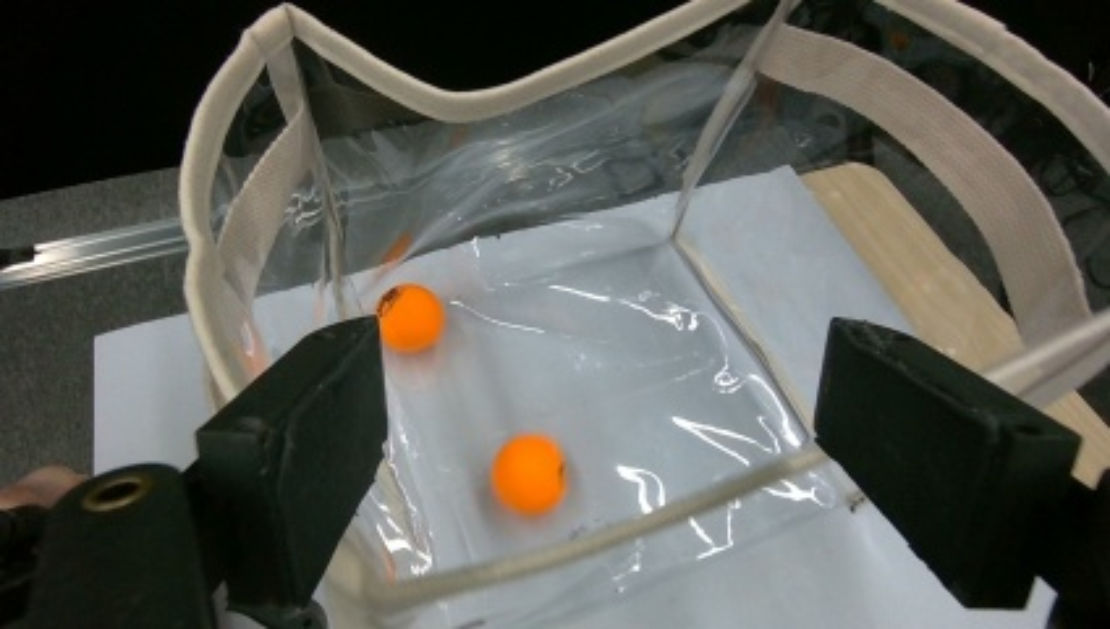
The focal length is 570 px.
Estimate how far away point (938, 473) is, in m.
0.07
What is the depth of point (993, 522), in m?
0.07
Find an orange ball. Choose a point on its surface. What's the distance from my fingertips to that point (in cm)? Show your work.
Where the fingertips would meet: at (599, 347), depth: about 11.2 cm
Orange ball: at (530, 467), depth: about 28.6 cm
Forward = object depth - fingertip depth = 28.6 - 11.2 = 17.4 cm
Right of the fingertips: about -2.1 cm
Down from the fingertips: about 7.1 cm
Straight-line distance = sqrt(forward^2 + right^2 + down^2) = sqrt(17.4^2 + (-2.1)^2 + 7.1^2) = 18.9 cm
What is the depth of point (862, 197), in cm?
45.2
